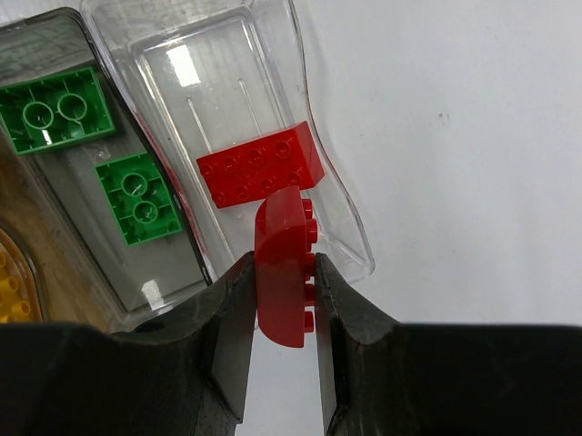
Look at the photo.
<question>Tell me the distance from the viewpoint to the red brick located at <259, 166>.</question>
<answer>187mm</answer>
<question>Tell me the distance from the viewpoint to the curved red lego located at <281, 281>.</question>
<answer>137mm</answer>
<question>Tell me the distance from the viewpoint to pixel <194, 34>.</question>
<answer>201mm</answer>
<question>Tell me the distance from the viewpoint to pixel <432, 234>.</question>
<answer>273mm</answer>
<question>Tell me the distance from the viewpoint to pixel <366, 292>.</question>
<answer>272mm</answer>
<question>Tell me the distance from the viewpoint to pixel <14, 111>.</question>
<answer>171mm</answer>
